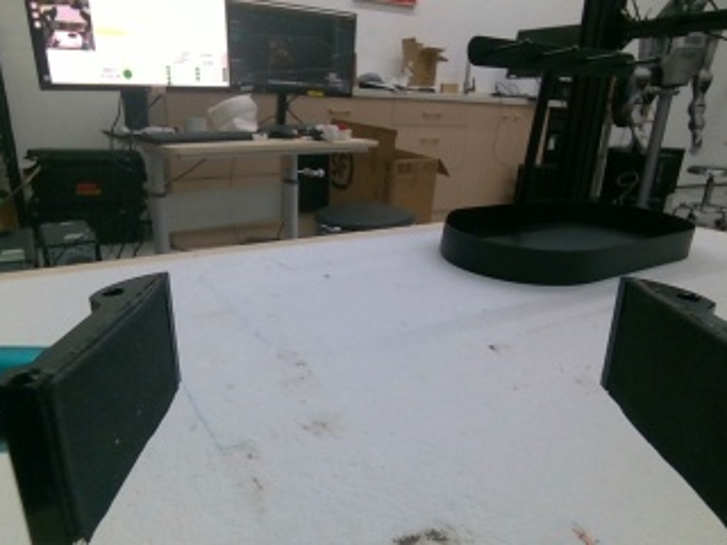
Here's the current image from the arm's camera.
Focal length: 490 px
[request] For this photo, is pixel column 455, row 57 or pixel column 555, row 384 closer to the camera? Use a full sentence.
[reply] Comparing how far pixel column 455, row 57 and pixel column 555, row 384 are from the camera, the nearer is pixel column 555, row 384.
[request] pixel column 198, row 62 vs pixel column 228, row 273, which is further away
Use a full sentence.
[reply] As for pixel column 198, row 62 and pixel column 228, row 273, the farther away is pixel column 198, row 62.
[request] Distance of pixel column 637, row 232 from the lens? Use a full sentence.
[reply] In this image, the depth of pixel column 637, row 232 is roughly 58.6 centimetres.
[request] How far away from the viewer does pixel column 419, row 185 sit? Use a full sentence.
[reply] From the look of it, pixel column 419, row 185 is 243.0 centimetres from the camera.
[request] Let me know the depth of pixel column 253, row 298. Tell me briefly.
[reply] Pixel column 253, row 298 sits 36.9 centimetres from the camera.
